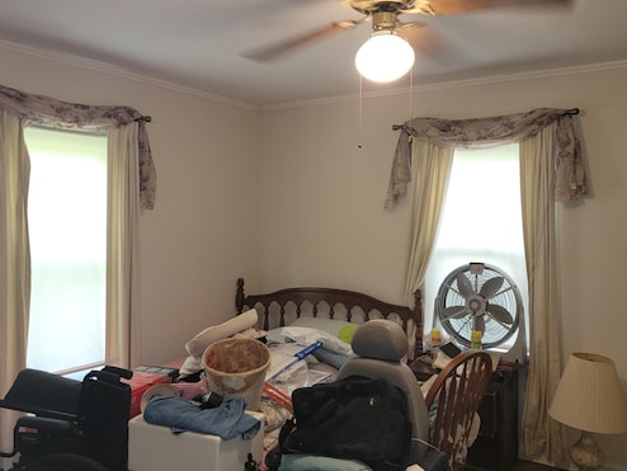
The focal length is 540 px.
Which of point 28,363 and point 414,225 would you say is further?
point 414,225

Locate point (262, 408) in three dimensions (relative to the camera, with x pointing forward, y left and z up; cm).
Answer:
(244, 23, -78)

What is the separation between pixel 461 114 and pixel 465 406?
2104 mm

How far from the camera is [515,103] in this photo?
3491 mm

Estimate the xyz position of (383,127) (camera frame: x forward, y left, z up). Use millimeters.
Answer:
(4022, -535, 819)

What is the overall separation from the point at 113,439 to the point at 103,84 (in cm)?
219

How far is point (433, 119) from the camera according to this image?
12.2 ft

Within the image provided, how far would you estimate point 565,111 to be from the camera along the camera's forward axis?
10.6 feet

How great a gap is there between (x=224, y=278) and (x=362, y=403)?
261 centimetres

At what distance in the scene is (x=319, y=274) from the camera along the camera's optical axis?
4.38 m

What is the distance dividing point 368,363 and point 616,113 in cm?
229

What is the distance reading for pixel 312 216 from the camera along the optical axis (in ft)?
14.5

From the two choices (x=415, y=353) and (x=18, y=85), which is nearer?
(x=18, y=85)

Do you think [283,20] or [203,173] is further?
[203,173]

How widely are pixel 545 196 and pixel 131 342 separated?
2793mm

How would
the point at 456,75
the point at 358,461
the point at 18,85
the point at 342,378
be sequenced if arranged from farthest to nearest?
the point at 456,75, the point at 18,85, the point at 342,378, the point at 358,461

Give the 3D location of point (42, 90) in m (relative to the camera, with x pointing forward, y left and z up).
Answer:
(3.06, 1.54, 0.83)

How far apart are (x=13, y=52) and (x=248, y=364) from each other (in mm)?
2135

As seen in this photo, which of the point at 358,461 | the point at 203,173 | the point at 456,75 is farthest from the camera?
the point at 203,173

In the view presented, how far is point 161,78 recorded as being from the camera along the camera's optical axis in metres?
3.67

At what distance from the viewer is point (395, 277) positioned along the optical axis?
401 centimetres

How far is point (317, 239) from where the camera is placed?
439cm

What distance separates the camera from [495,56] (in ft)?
10.0
